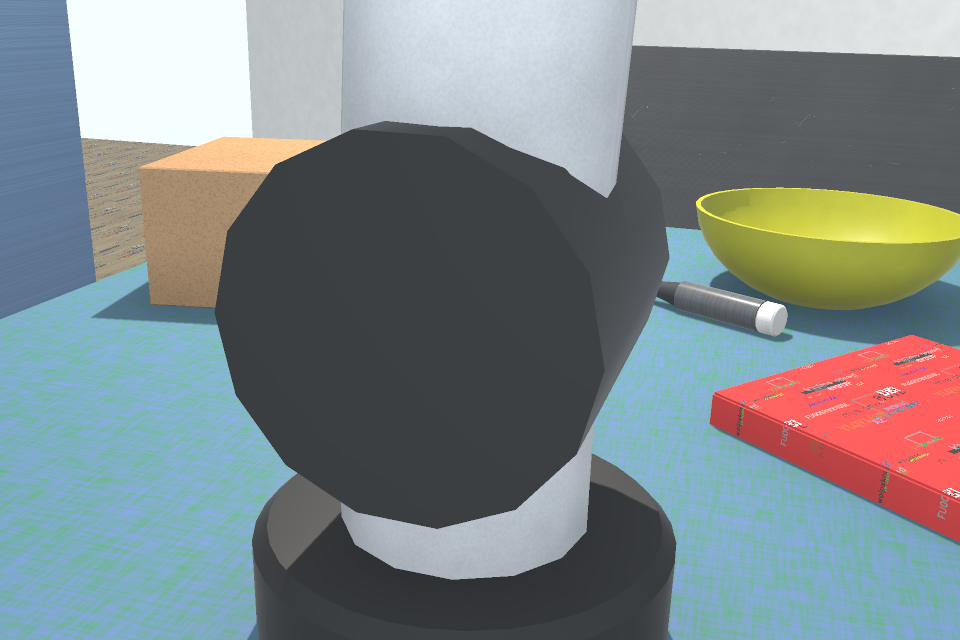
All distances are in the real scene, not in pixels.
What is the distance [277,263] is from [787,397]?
262 millimetres

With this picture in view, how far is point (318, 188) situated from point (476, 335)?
4.4 cm

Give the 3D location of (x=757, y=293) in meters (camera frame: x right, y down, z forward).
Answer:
(0.172, -0.016, 0.592)

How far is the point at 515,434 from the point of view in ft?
0.643

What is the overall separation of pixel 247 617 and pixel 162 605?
2.6 cm

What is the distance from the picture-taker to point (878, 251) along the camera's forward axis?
507 millimetres

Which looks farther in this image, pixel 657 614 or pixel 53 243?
pixel 53 243

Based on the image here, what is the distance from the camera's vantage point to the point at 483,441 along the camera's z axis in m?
0.199

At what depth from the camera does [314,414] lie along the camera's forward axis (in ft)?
0.690

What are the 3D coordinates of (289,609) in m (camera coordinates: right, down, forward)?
(-0.045, 0.068, 0.225)

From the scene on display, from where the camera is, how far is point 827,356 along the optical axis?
487 mm

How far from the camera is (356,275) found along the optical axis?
0.646ft

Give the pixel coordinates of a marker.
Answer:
(725,306)

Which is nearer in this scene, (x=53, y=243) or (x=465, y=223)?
(x=465, y=223)

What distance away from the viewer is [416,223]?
18.9 centimetres

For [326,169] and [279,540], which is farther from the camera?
[279,540]

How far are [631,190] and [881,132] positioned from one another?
74.0cm

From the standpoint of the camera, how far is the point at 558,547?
0.238m
